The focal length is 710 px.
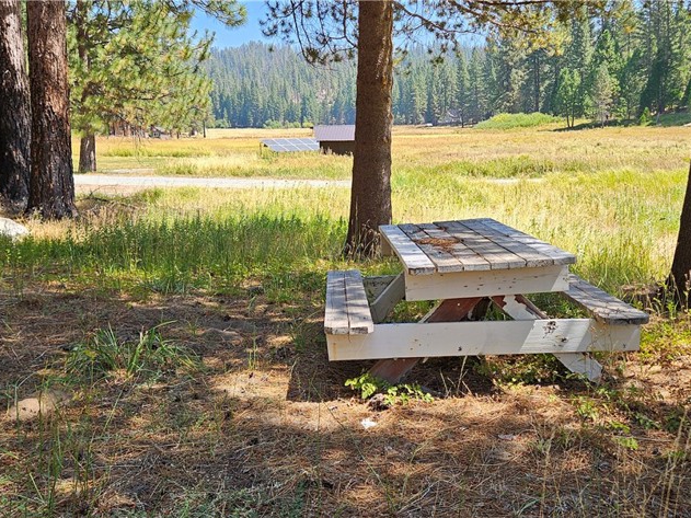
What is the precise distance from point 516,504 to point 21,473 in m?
1.87

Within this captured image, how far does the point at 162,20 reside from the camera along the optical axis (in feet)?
70.5

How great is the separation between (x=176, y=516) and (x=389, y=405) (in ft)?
4.18

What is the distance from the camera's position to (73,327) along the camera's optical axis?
4.74 meters

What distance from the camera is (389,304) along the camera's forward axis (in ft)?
15.0

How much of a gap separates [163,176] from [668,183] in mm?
15375

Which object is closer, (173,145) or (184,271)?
(184,271)

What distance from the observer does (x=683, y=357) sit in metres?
3.96

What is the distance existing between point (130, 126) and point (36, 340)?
76.8 feet

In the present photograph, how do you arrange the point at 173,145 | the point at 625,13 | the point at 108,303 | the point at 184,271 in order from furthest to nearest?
1. the point at 173,145
2. the point at 625,13
3. the point at 184,271
4. the point at 108,303

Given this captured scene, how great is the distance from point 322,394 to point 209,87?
2568 cm

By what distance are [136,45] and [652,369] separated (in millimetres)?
21495

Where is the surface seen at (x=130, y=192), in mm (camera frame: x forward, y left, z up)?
(16169, 4656, 1462)

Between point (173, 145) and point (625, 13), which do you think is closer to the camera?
point (625, 13)

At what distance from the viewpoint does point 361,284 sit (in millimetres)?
4500

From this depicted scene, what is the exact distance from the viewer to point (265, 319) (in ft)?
16.8

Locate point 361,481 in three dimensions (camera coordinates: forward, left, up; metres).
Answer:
(2.78, -0.07, -0.86)

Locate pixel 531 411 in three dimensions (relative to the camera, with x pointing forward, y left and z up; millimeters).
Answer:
(3388, -902, -738)

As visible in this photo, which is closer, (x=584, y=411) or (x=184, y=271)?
(x=584, y=411)

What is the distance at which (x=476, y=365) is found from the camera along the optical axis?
3.97 metres

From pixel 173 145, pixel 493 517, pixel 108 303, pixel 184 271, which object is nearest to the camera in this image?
pixel 493 517

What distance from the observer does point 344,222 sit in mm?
9077

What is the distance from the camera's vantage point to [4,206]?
10.5 m
